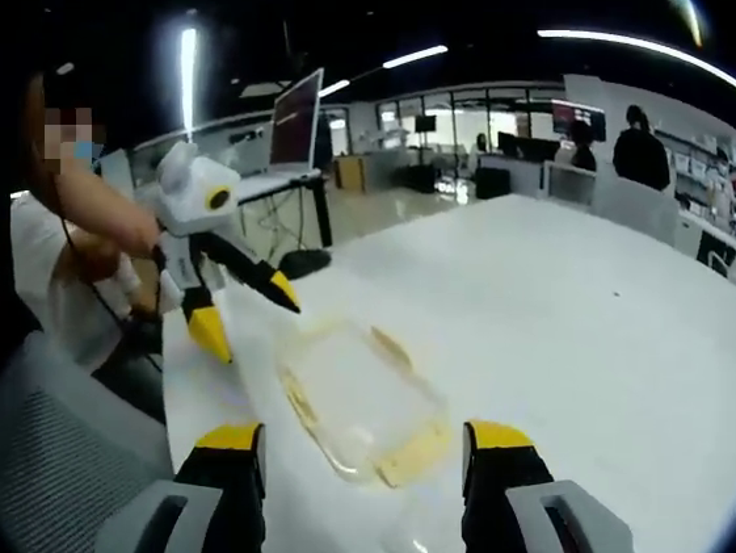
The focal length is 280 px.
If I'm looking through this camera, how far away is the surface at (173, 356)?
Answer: Approximately 11.7 in.
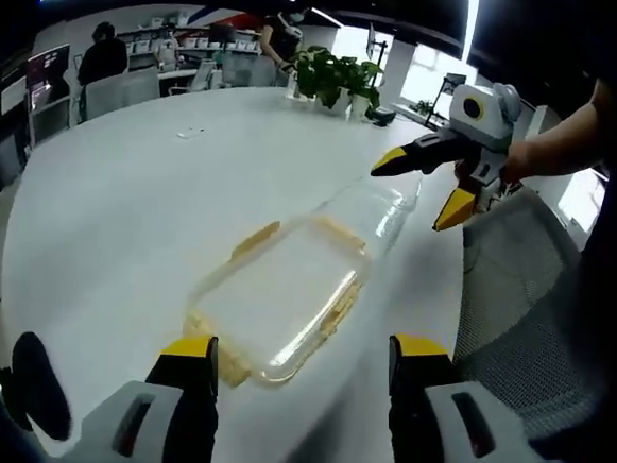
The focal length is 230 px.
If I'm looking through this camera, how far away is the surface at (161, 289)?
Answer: Approximately 6.6 in.
